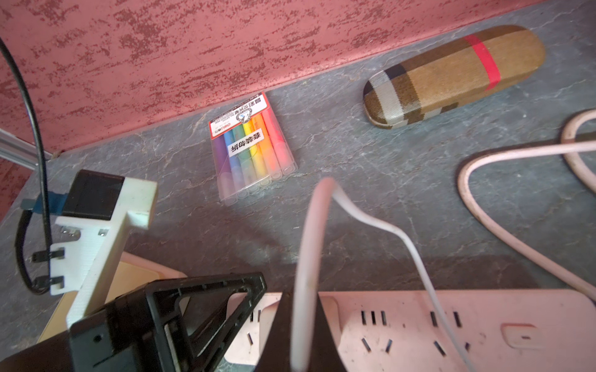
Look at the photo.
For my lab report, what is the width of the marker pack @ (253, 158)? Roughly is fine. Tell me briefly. The width of the marker pack @ (253, 158) is 9 centimeters.
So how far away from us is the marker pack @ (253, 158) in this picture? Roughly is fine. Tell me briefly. The marker pack @ (253, 158) has a depth from the camera of 26 centimeters.
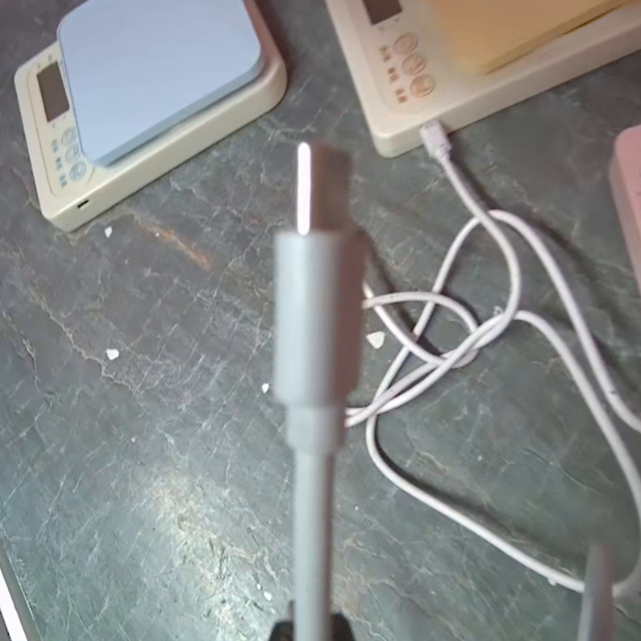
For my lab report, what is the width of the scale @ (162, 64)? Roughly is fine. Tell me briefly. The width of the scale @ (162, 64) is 18 centimeters.
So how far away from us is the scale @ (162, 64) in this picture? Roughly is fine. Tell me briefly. The scale @ (162, 64) has a depth from the camera of 33 centimeters.
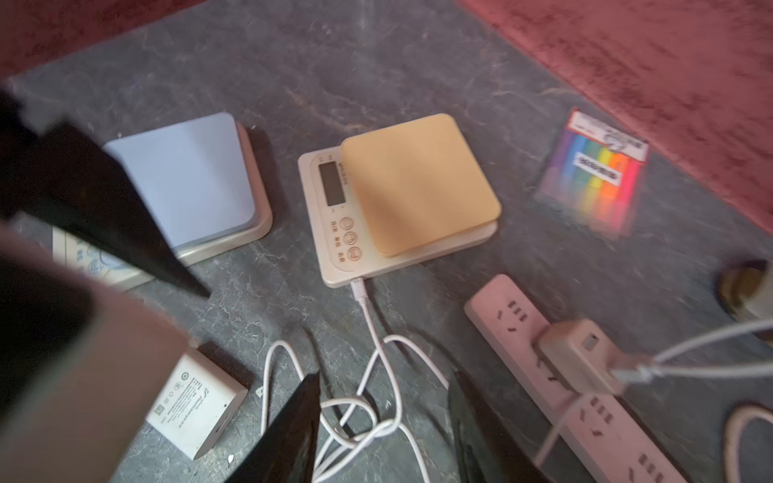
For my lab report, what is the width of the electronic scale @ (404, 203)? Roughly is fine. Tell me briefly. The width of the electronic scale @ (404, 203) is 17 centimeters.
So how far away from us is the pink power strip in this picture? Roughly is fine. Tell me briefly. The pink power strip has a depth from the camera of 20 centimeters.
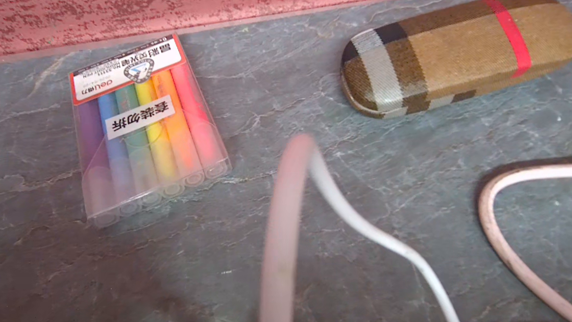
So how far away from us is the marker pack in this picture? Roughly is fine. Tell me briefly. The marker pack has a depth from the camera of 24 centimeters.
